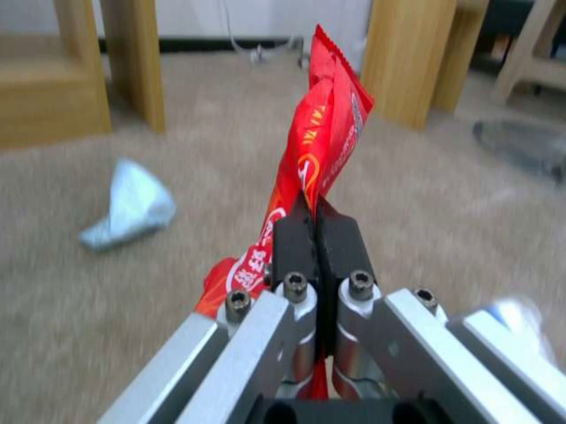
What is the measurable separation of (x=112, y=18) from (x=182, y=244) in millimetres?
592

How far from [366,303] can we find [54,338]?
32.9 cm

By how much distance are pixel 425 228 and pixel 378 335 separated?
45.3cm

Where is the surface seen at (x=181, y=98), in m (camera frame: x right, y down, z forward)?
(-0.301, -0.253, 0.835)

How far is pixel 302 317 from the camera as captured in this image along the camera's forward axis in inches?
3.47

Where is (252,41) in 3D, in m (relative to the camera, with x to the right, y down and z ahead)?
(-0.166, -0.669, 1.479)

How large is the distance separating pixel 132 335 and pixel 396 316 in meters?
0.300

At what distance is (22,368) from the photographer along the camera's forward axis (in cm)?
26.2

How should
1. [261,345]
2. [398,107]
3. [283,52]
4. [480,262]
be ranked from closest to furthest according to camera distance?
[261,345] → [480,262] → [398,107] → [283,52]

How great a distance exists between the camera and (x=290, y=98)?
96.2cm

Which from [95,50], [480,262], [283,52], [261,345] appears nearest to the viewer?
[261,345]

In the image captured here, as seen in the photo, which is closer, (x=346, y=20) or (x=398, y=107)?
(x=398, y=107)

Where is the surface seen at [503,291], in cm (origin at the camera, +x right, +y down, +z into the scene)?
(30.3, 8.1, 39.1)

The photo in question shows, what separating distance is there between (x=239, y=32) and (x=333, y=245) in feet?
4.913

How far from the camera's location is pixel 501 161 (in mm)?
711

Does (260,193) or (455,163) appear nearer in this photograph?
(260,193)

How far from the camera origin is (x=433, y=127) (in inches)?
33.96

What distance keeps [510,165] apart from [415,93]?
11.02 inches

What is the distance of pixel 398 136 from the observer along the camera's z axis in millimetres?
781

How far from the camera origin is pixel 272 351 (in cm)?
7.3

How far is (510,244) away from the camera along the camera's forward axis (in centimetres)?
46.9

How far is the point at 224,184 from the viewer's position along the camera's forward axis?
1.732ft

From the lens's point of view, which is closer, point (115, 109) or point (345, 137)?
point (345, 137)
